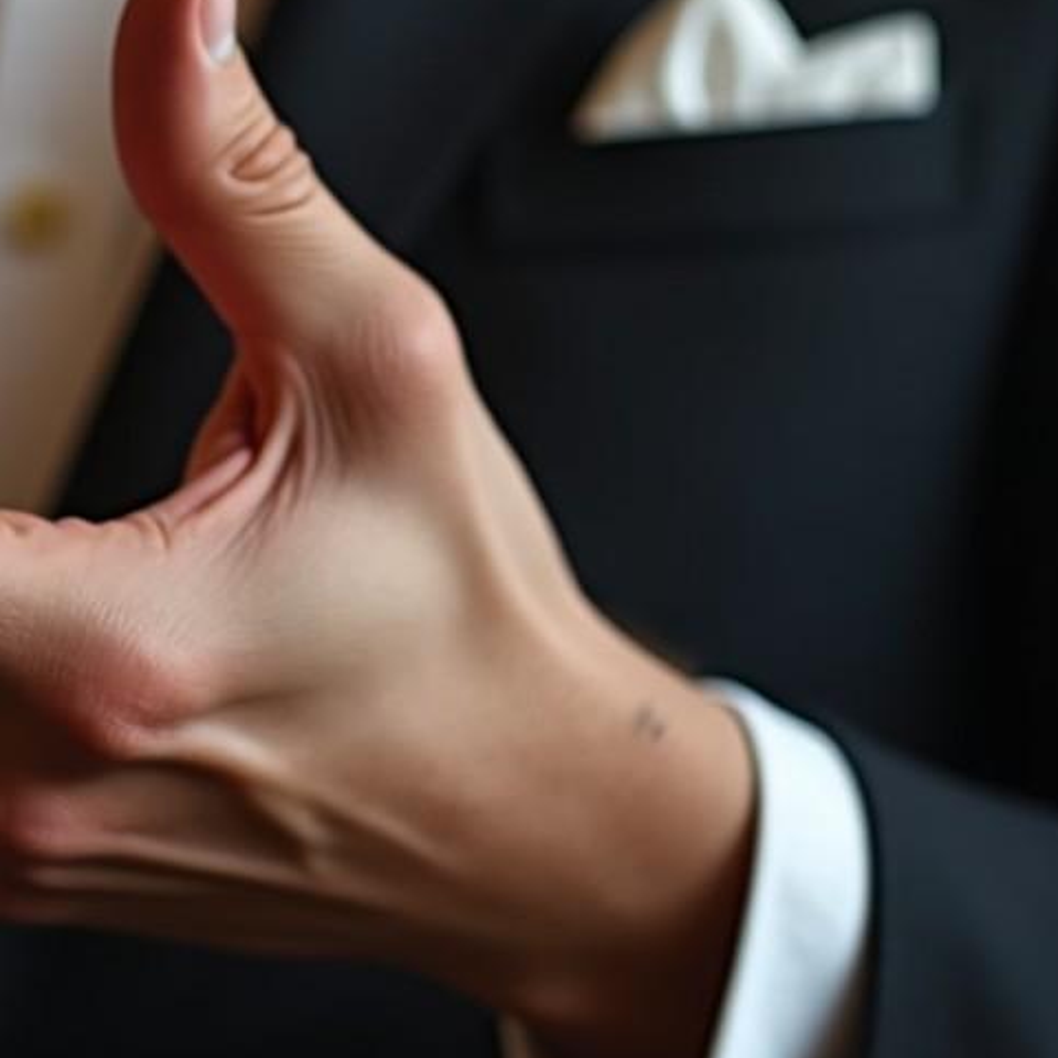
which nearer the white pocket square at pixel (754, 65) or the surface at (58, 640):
The surface at (58, 640).
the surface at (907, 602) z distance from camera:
38.0 inches.
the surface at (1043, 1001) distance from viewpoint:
34.0 inches.
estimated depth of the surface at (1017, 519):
37.7 inches.
